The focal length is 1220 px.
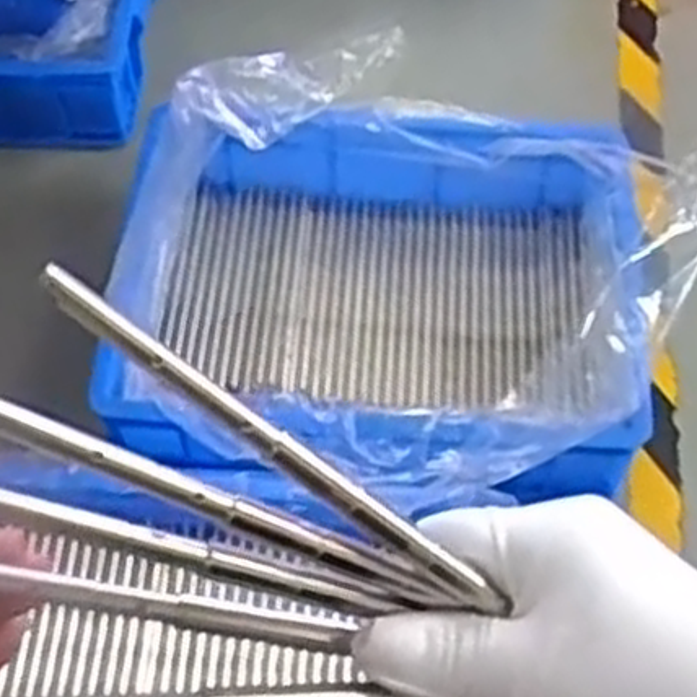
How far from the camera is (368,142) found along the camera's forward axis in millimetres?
1055

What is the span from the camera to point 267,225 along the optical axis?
3.521ft

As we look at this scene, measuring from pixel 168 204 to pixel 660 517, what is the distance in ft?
1.532

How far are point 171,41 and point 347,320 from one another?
0.507 meters

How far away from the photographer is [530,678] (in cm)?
32.1

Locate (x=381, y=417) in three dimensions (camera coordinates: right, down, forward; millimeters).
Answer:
(24, 49, 875)

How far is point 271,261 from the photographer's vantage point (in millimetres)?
1055

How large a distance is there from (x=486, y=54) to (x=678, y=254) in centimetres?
39.1

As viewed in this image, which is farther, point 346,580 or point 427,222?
point 427,222

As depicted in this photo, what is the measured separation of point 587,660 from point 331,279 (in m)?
0.757

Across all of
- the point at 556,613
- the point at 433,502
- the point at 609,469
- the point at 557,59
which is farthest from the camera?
the point at 557,59

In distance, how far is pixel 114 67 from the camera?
1.127m

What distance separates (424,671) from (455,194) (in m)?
0.798

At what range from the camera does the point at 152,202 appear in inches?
37.50

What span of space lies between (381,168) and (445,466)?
0.336m

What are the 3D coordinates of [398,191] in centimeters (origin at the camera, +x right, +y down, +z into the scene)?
(4.5, -14.3, 110.0)

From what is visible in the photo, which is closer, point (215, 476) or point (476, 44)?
point (215, 476)

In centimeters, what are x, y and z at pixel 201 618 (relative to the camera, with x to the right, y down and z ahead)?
(-4.0, 7.3, 33.8)

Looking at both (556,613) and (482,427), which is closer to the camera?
(556,613)

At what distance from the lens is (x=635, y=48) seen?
50.19 inches

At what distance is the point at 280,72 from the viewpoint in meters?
1.017

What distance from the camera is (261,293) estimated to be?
1032 millimetres

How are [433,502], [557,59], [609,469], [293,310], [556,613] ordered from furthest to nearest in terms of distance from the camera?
[557,59]
[293,310]
[609,469]
[433,502]
[556,613]
